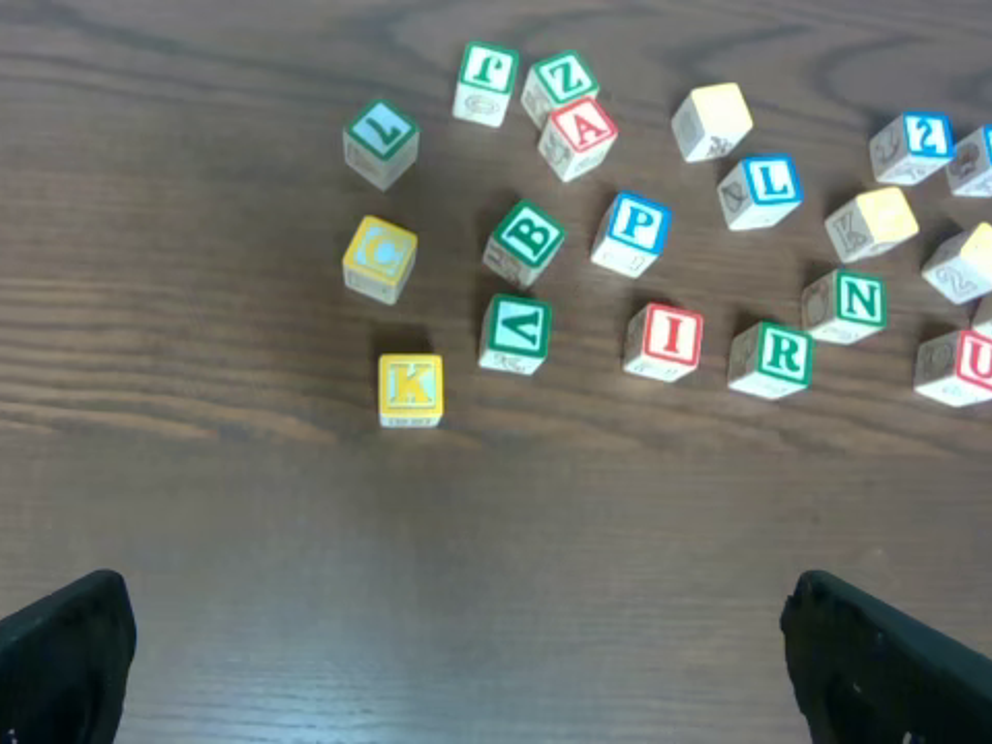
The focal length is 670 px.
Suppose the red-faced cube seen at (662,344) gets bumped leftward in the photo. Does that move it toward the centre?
yes

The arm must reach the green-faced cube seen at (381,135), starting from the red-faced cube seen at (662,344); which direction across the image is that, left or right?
left

